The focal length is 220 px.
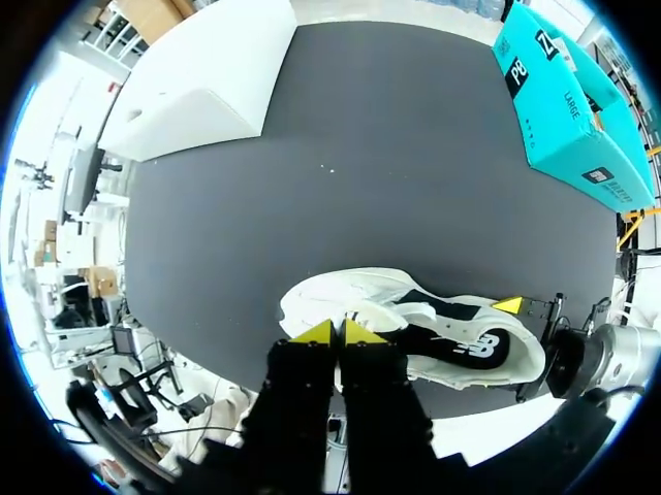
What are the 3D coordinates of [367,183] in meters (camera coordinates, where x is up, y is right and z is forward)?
(0.073, 0.039, 0.255)

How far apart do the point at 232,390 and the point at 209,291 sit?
125.9cm

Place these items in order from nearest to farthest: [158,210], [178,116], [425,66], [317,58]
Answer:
[178,116] < [425,66] < [317,58] < [158,210]

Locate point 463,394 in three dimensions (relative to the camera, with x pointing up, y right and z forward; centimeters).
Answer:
(-22.9, 19.4, 22.6)

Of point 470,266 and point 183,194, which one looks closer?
point 470,266

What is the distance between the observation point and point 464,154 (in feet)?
0.768

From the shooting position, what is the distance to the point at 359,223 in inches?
10.08

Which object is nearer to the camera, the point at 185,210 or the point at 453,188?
the point at 453,188

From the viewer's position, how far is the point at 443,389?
0.232 metres

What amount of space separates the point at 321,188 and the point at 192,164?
0.247 m

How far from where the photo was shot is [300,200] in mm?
269

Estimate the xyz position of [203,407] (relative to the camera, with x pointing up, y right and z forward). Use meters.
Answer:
(-1.270, -1.009, 1.075)

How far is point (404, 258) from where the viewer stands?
0.810 feet

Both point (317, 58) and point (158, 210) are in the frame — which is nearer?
point (317, 58)

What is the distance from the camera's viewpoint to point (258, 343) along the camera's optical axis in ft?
0.912

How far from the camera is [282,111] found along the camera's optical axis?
10.89 inches

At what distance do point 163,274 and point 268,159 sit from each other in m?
0.293

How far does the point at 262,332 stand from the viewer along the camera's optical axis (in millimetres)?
277

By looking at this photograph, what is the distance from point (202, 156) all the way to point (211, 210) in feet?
0.345

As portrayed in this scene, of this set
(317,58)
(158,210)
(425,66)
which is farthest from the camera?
(158,210)

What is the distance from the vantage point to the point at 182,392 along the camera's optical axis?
1224mm

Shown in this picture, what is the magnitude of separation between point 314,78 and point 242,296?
348 millimetres

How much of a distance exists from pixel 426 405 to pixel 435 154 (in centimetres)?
35.6
